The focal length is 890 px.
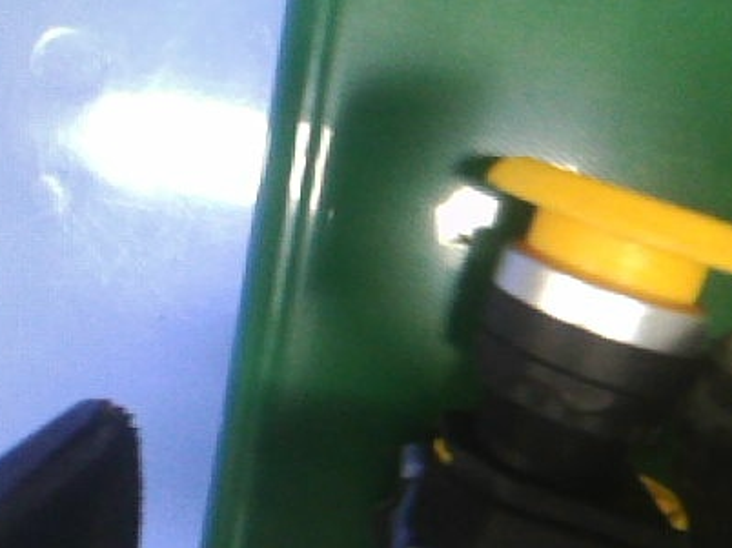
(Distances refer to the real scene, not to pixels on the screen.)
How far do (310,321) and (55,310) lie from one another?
0.049 meters

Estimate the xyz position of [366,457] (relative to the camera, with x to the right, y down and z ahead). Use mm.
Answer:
(0, 30, 148)

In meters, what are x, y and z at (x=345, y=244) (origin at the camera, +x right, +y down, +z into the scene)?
(-0.003, -0.005, 0.143)

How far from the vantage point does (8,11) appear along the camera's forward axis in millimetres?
154

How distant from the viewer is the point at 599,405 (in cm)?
11.4

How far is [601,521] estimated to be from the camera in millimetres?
113

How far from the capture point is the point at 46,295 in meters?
0.162

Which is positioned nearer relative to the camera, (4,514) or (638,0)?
(4,514)

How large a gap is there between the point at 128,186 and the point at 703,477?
104mm

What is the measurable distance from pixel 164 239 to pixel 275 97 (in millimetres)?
35

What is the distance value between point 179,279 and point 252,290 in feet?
0.065

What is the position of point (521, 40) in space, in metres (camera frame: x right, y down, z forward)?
(0.024, -0.036, 0.137)

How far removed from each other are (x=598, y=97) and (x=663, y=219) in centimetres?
3.5

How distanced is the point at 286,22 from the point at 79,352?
6.9 cm

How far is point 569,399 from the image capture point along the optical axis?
4.49 inches

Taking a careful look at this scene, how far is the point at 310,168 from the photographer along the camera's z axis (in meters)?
0.142

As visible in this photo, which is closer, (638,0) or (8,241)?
(638,0)

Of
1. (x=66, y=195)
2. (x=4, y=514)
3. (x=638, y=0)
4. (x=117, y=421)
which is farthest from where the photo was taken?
(x=66, y=195)

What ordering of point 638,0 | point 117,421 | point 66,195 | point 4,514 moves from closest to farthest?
point 4,514 < point 117,421 < point 638,0 < point 66,195

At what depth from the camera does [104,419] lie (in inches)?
4.15

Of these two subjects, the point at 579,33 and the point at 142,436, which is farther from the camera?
the point at 142,436

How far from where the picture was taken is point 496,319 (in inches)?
4.72

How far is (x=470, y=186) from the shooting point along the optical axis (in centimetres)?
14.1
